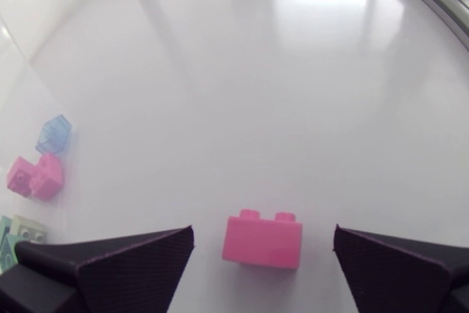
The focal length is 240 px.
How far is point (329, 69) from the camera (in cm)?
16.8
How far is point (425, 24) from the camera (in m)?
0.191
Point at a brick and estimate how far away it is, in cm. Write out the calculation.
Pixel: (263, 245)
Endpoints: (225, 234), (300, 242)
Apparent span = √((300 - 225)² + (242 - 234)²) = 75 px
True span ≈ 3.1 cm
Depth = focal length · true span / apparent span = 240 · 3.1 / 75 = 9.9 cm
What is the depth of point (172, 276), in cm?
8.3
